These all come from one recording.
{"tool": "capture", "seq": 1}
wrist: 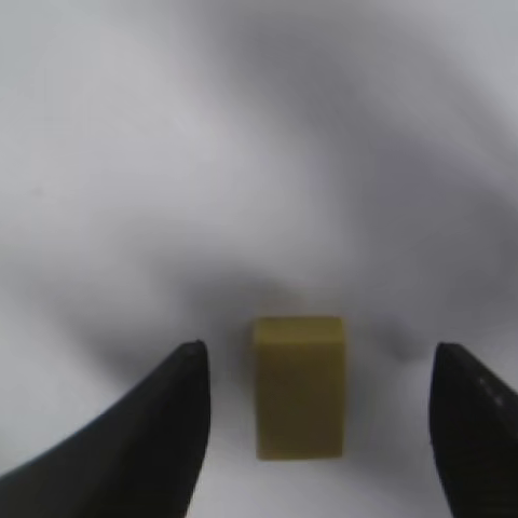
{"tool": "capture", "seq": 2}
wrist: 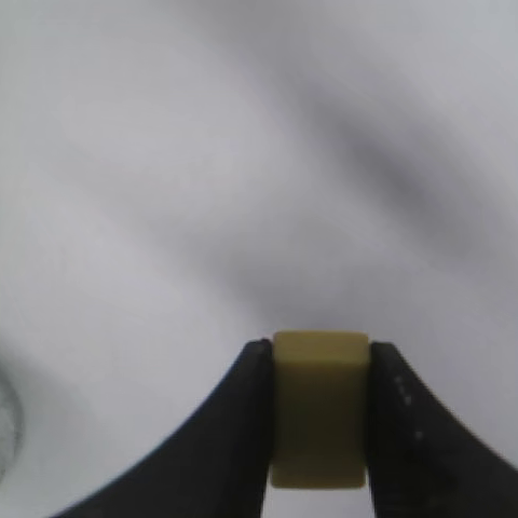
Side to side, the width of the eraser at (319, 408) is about 2 cm.
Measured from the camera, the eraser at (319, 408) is 11 cm away.
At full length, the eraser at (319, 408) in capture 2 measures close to 4 cm.
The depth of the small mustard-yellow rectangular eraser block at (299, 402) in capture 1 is 12 cm.
